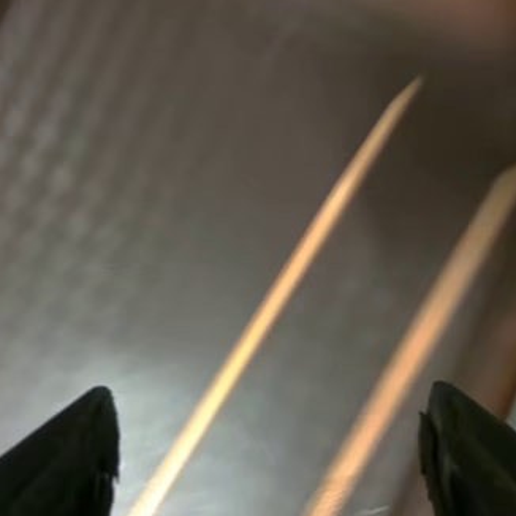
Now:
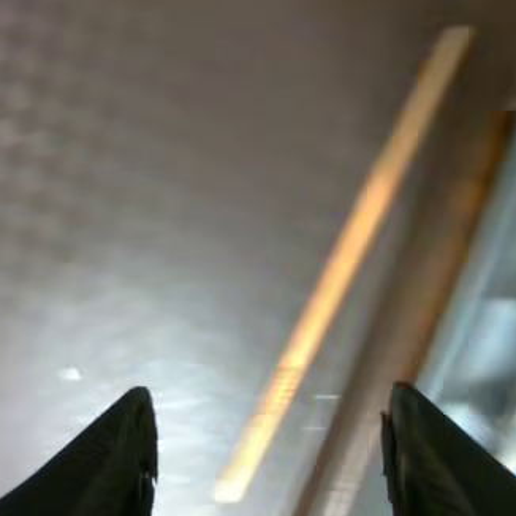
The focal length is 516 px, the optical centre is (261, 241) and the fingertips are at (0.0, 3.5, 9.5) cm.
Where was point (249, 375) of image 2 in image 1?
[292, 487]
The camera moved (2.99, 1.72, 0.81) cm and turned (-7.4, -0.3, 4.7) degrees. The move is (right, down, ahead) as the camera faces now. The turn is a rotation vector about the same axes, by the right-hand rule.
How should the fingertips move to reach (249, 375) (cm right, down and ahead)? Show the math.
In image 1: (292, 487)
Lens distortion: small
Corrected for the turn = (292, 487) rotated by (7.4, 0.3, -4.7) degrees = (310, 406)
Parallax in x = 310 - 249 = 61 px
Pixels from centre = 310 - 261 = 49 px
Depth = (focal length * move right - pixels from centre * move ahead) / parallax = (516 * 2.99 - 49 * 0.81) / 61 = (1542.84 - 39.69) / 61 = 1503.15 / 61 = 24.6 cm
Right of the camera = (x - centre x) * depth / focal length = (249 - 261) * 24.6 / 516 = -0.6 cm
Down from the camera = (y - centre y) * depth / focal length = (375 - 241) * 24.6 / 516 = 6.4 cm
Offset = (right, down, depth) - fingertips = (-0.6, 6.4, 24.6) - (0.0, 3.5, 9.5) = (-0.6, 2.9, 15.1) cm
Between the fingers? no
